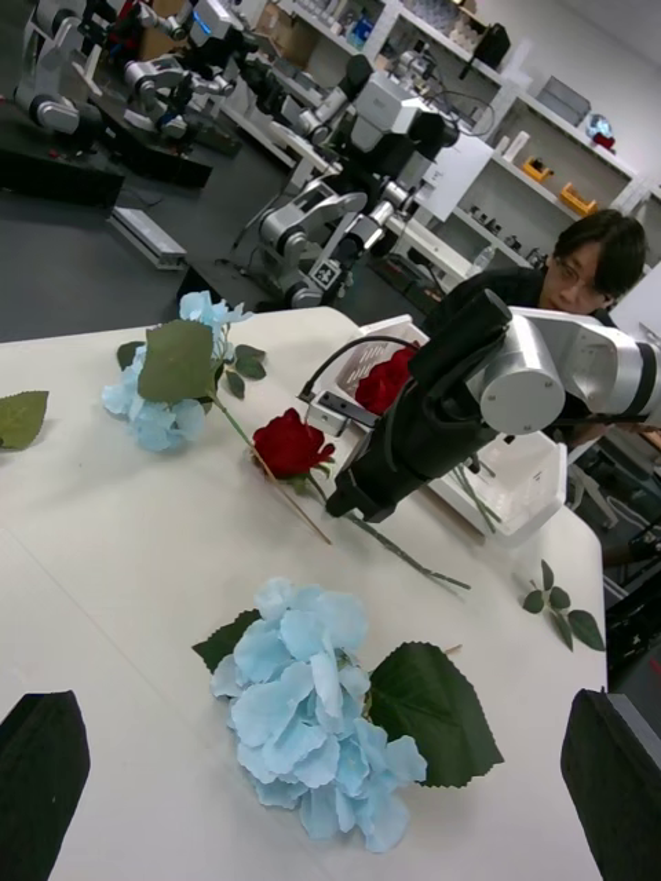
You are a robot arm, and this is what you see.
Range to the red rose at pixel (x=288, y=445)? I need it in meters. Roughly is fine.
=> approx. 0.58 meters
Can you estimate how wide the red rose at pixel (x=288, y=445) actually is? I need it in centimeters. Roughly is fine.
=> approx. 6 centimeters
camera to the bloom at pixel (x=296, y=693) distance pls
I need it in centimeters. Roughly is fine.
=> approx. 34 centimeters
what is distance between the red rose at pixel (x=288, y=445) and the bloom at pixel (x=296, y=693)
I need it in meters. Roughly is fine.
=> approx. 0.29 meters
